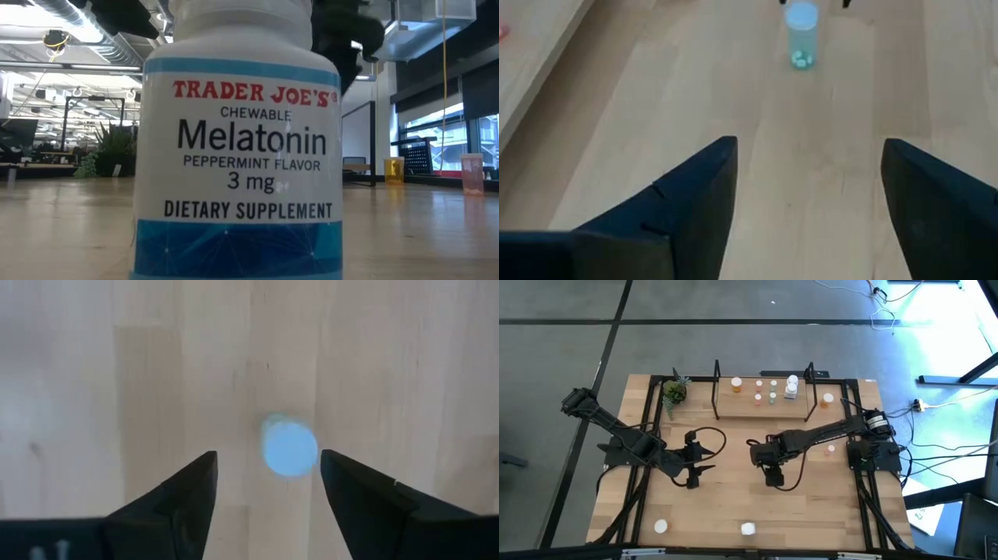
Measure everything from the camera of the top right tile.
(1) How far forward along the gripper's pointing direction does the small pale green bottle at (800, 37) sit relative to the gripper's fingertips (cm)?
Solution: 23.2
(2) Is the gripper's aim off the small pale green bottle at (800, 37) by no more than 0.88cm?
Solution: No
